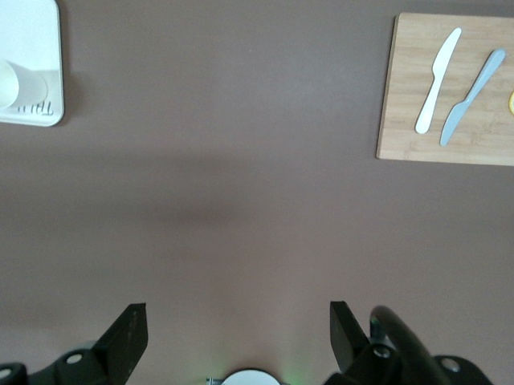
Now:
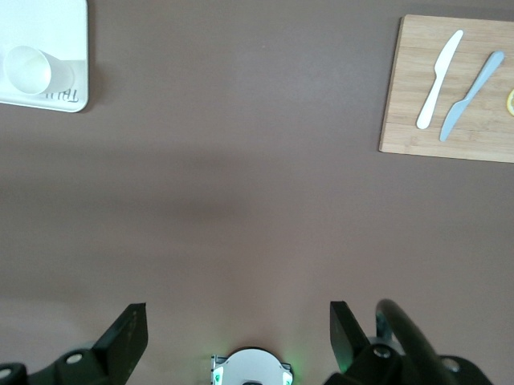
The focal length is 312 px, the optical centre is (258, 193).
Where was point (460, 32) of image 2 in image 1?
[458, 30]
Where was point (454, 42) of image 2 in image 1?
[452, 40]
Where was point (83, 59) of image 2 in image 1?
[57, 69]
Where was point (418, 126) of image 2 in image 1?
[417, 130]
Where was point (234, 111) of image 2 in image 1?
[221, 120]
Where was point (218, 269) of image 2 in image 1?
[210, 287]
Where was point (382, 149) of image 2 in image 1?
[380, 156]
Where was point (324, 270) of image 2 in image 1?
[322, 285]
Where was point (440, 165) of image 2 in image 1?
[441, 171]
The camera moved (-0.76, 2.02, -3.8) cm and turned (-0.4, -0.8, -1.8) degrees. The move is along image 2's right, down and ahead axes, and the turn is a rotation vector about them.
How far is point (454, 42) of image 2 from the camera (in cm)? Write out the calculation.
Match in image 1: (452, 40)
Lens distortion: small
With the camera's turn undone = (452, 40) rotated by (0.4, 0.8, 1.8) degrees = (464, 42)
Disparity in x = 464 - 454 = 10 px
Pixels from centre = 464 - 258 = 206 px
Depth = (focal length · move right - pixels from centre · move ahead) / disparity = (312 · (-0.76) - 206 · (-3.8)) / 10 = (-237.12 - (-782.8)) / 10 = 545.68 / 10 = 54.6 cm
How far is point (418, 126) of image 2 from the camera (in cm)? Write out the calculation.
Match in image 1: (417, 130)
Lens distortion: small
With the camera's turn undone = (417, 130) rotated by (0.4, 0.8, 1.8) degrees = (425, 132)
Disparity in x = 425 - 418 = 7 px, too small to triangulate
Estimated depth ≈ 57.8 cm
